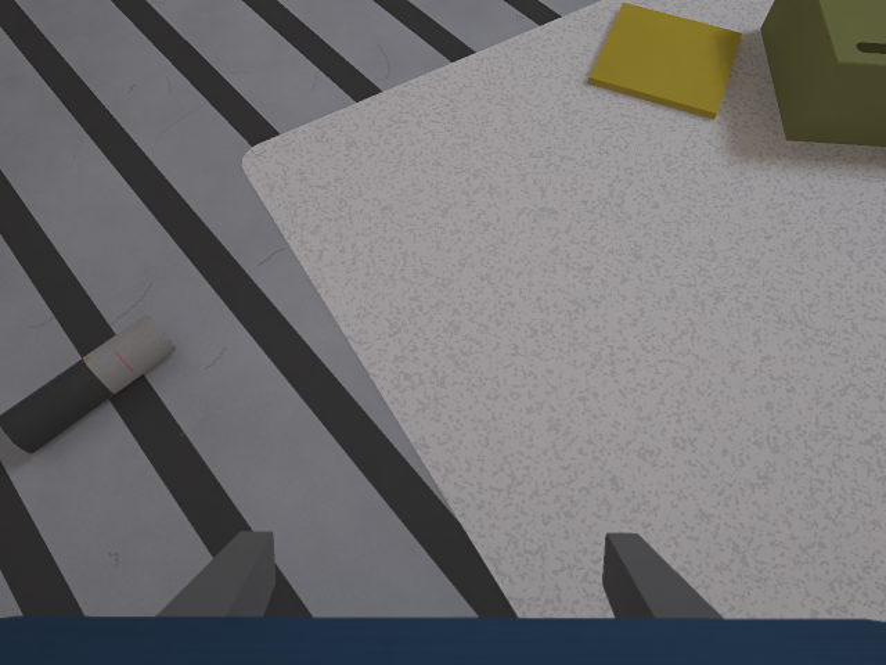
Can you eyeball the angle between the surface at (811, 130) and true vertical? 0°
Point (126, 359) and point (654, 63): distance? 23 cm
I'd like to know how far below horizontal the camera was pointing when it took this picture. 62°
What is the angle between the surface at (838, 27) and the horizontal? 0°
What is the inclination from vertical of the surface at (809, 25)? 0°
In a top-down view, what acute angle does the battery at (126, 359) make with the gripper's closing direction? 44°
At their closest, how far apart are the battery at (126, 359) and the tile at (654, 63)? 19 cm
